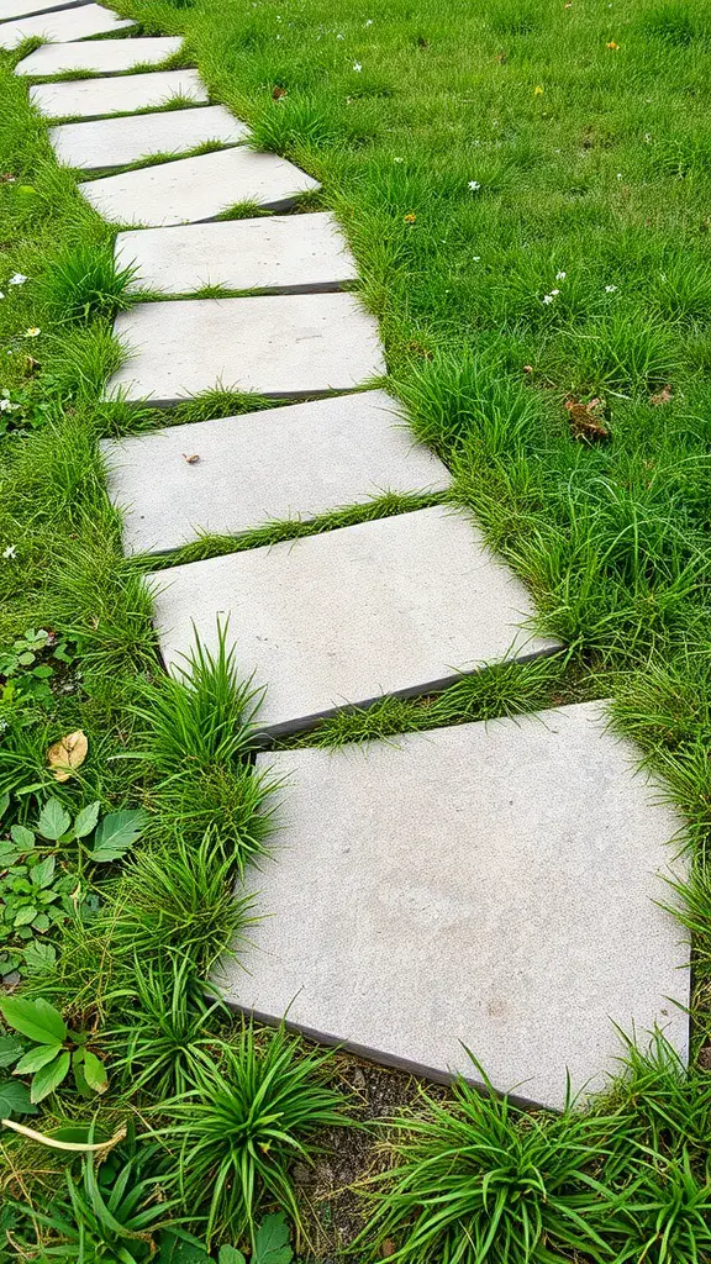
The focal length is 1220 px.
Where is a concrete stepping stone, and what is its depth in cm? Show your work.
Position in the image: (472, 904)
Opposite edges: (259, 896), (673, 918)
Span in pixels = √((673 − 259)² + (918 − 896)²) = 415 px
Physical span ≈ 48.0 cm
Distance from the camera = focal length × physical span ÷ span in pixels = 1220 × 48.0 ÷ 415 = 141.1 cm
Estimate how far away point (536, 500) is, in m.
1.901
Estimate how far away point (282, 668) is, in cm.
168.6
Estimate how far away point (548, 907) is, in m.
1.406
